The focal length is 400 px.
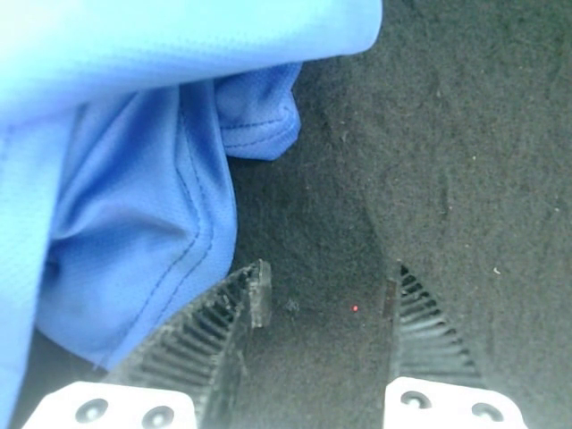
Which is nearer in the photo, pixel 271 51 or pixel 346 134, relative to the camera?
pixel 271 51

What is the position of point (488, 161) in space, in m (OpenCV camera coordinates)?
(0.070, -0.020, 0.150)

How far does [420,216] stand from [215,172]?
7.5 cm

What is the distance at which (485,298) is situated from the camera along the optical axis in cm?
14.5

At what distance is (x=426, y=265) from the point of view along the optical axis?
14.7 cm

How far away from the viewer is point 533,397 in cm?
14.0

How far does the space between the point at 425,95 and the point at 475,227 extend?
0.173 feet

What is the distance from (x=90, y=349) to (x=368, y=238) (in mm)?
104

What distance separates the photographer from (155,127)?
0.13m

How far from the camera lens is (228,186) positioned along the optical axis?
13.6 centimetres

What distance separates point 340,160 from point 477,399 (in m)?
0.09

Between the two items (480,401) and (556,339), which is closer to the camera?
(480,401)

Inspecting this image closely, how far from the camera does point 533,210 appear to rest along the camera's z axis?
5.80 inches

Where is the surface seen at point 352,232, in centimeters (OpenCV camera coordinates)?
(2.0, 0.7, 14.9)

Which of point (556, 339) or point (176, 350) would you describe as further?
point (556, 339)

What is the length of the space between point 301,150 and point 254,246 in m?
0.04

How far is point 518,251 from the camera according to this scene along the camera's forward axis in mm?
146

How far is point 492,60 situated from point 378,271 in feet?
0.30

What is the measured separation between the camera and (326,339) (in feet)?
0.48

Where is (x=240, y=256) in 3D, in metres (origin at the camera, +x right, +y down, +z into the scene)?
(-0.021, 0.015, 0.149)

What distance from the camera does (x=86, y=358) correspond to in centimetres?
14.1
